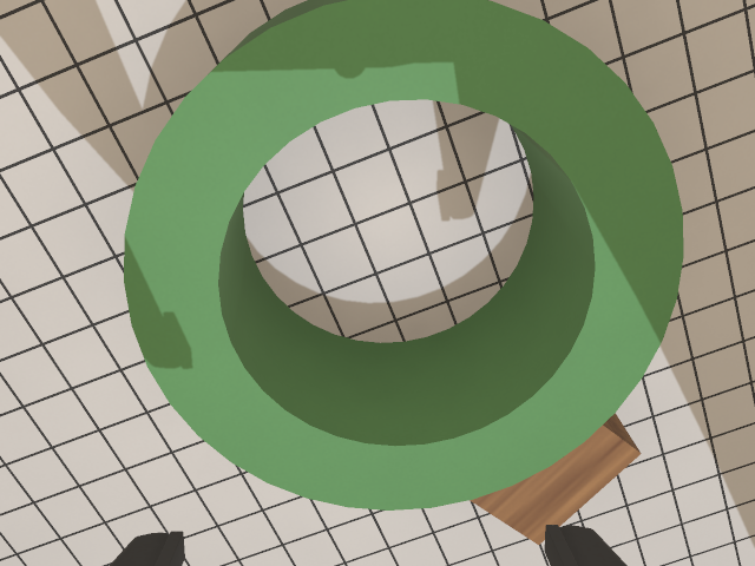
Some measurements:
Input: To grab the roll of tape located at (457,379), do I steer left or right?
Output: right
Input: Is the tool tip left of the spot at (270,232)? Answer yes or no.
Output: no
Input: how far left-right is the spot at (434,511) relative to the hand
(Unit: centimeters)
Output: right 2.2 centimeters
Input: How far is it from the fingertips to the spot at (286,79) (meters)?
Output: about 0.080 meters
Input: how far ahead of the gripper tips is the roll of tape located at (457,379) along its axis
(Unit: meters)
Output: about 0.065 meters
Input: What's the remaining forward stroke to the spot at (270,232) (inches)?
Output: about 3.3 inches
